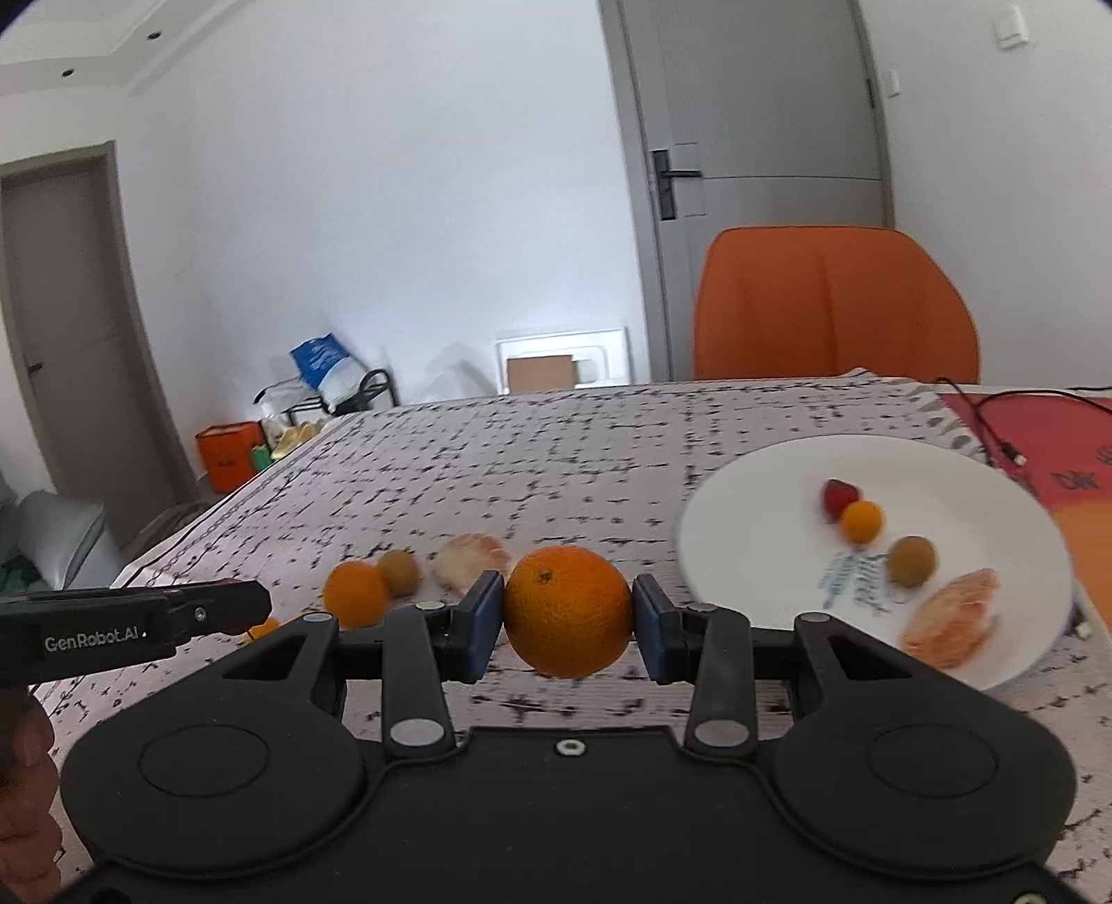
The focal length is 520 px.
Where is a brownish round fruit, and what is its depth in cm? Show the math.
Pixel: (399, 569)
Endpoints: (389, 550), (411, 593)
Span in the image = √((411 - 389)² + (593 - 550)²) = 48 px
Real span ≈ 2.7 cm
Distance from the camera = focal length · real span / span in the image = 520 · 2.7 / 48 = 29.2 cm
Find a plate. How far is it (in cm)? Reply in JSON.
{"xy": [758, 547], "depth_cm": 26.0}
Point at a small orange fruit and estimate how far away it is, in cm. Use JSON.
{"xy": [862, 519], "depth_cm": 24.6}
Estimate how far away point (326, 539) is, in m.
0.338
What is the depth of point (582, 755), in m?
0.054
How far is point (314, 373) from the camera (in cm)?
178.2
